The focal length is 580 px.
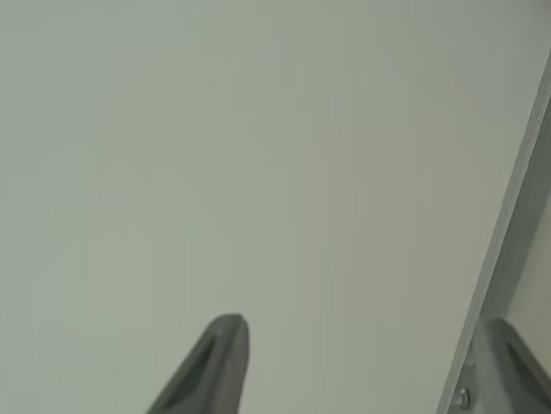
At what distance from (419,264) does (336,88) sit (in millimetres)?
272

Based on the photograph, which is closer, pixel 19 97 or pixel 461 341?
pixel 19 97

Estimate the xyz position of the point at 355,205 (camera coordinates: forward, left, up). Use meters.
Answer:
(0.757, -0.108, 0.001)

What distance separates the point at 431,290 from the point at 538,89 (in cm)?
30.6

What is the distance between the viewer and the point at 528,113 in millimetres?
728

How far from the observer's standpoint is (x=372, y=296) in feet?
2.649

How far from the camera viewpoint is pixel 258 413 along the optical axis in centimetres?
86.1

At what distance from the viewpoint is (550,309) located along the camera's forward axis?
74.5 centimetres

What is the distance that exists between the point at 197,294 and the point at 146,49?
1.028 ft

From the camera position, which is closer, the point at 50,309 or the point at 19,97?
the point at 19,97

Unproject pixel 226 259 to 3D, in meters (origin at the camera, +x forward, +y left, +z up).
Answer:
(0.772, 0.063, -0.071)

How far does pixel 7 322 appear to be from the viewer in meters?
0.781

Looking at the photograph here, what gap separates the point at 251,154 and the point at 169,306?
9.39 inches

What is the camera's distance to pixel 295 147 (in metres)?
0.727

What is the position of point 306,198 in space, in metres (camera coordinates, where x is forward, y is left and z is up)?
(0.750, -0.043, 0.009)

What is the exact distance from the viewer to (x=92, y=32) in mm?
673

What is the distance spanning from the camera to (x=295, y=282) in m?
0.791

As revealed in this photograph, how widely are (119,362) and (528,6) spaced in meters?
0.706

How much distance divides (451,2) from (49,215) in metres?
0.544

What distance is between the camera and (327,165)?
2.416 ft

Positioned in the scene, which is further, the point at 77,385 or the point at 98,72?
the point at 77,385
